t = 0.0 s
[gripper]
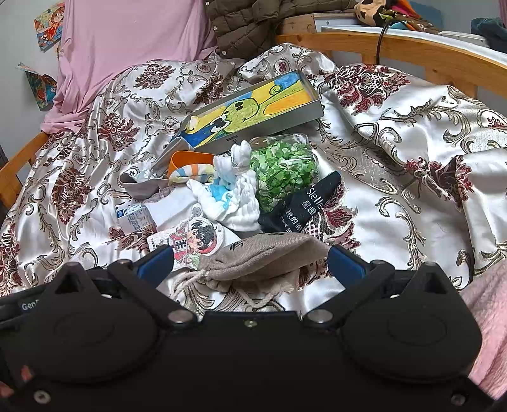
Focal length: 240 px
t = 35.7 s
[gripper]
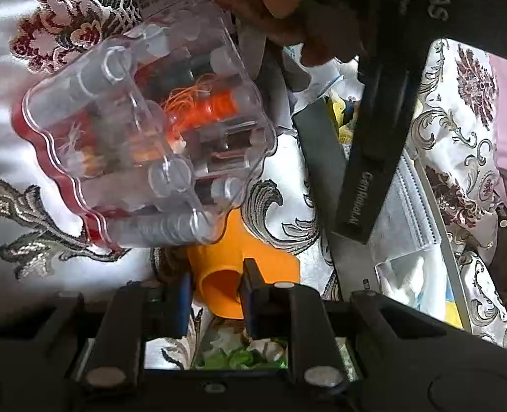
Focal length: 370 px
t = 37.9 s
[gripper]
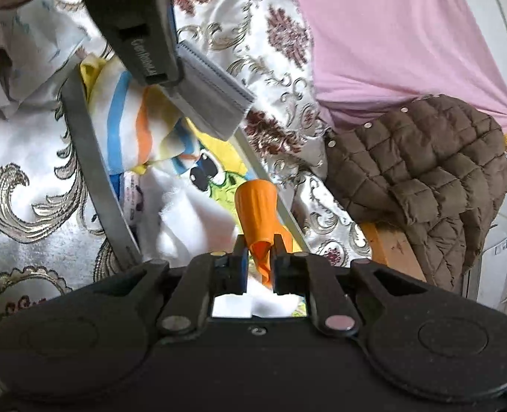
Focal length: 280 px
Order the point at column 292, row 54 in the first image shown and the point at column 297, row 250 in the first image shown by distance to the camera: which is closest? the point at column 297, row 250 in the first image shown
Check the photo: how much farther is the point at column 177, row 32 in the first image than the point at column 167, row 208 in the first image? 76.9 cm
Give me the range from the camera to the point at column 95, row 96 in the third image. 13.8 cm
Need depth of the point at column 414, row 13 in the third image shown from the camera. 78.6 cm
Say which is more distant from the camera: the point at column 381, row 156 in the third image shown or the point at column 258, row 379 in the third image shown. the point at column 381, row 156 in the third image shown
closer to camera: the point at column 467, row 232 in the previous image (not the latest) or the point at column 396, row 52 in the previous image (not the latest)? the point at column 396, row 52 in the previous image (not the latest)
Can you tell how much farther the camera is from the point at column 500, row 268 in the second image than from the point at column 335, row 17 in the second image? 57.9 cm
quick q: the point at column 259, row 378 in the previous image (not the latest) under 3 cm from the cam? no
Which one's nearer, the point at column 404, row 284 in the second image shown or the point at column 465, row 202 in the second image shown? the point at column 404, row 284 in the second image shown
